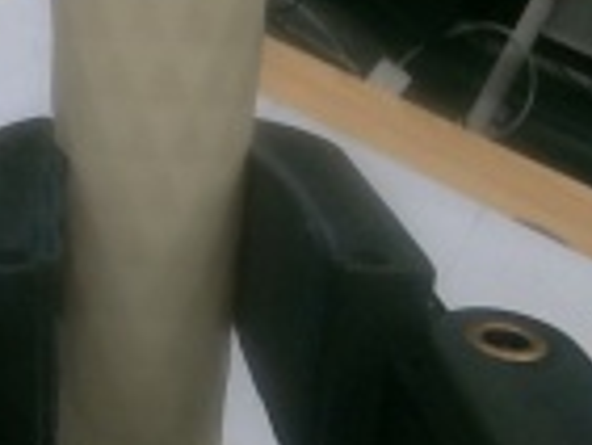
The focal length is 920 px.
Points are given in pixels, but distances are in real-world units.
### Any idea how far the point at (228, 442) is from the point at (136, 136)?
26.6 cm.

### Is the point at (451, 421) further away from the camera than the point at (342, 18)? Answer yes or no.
No.

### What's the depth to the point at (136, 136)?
8.7 cm.

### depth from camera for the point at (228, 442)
33.8 cm.

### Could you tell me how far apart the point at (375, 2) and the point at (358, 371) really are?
186.7 cm.

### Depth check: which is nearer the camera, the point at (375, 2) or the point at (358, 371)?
The point at (358, 371).

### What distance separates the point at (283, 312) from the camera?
8.8 cm.

